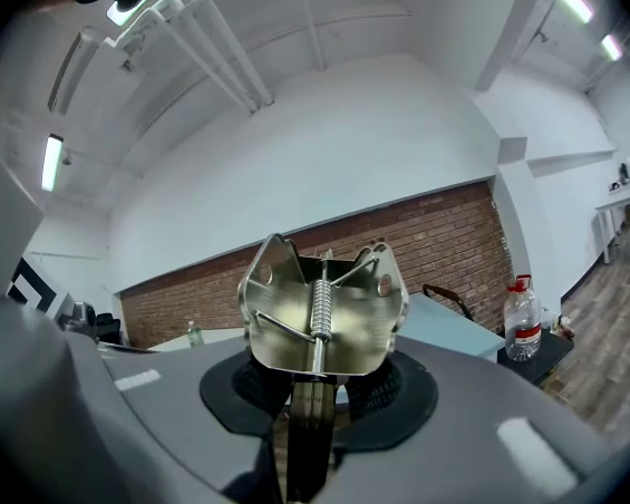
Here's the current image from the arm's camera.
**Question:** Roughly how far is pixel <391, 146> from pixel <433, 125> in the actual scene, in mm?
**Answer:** Roughly 440 millimeters.

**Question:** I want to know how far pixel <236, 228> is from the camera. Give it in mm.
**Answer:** 1291 millimeters.

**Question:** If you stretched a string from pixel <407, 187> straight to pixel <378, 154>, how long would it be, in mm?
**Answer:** approx 323 millimeters

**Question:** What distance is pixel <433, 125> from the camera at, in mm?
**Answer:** Somewhere near 950 millimeters.

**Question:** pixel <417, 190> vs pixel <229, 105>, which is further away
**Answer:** My answer is pixel <229, 105>.

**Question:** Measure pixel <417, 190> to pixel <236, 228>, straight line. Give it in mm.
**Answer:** Close to 1382 millimeters.

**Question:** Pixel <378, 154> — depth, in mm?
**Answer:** About 1052 millimeters.

